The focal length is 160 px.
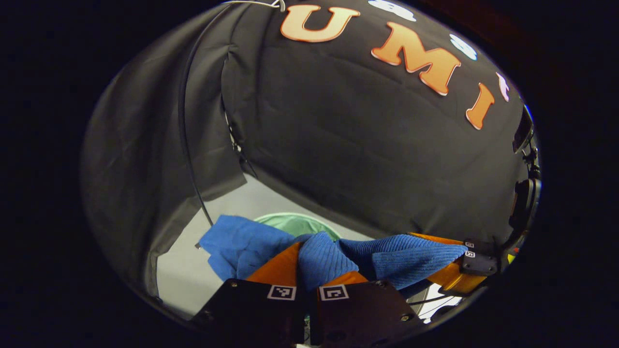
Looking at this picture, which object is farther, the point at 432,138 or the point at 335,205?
the point at 335,205

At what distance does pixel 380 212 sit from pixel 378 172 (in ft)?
1.00

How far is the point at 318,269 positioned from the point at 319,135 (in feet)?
2.10

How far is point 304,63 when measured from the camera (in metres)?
0.47

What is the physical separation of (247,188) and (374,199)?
738 mm

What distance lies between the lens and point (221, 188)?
2.646 ft

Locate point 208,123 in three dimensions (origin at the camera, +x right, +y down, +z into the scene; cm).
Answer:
(-49.5, -29.1, 60.4)

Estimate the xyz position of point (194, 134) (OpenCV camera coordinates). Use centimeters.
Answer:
(-54.4, -22.4, 56.4)

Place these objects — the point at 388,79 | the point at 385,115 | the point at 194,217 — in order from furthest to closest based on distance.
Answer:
the point at 194,217 → the point at 385,115 → the point at 388,79

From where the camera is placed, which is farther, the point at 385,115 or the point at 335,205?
the point at 335,205

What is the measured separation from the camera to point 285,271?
0.304 feet

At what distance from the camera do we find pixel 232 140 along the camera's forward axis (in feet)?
2.61

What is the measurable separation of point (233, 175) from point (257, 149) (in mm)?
234

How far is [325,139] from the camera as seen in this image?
668 mm

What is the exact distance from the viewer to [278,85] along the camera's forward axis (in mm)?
578

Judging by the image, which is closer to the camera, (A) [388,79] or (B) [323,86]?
(A) [388,79]

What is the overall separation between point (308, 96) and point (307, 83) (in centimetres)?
6.7

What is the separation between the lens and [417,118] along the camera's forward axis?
0.47m

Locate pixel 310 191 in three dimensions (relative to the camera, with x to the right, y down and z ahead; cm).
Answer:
(1.1, 10.3, 89.2)

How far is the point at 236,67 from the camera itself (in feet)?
1.75

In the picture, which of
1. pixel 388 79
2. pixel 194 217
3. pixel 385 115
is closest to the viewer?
pixel 388 79

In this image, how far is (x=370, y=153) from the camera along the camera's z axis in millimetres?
631

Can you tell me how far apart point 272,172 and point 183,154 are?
1.736ft
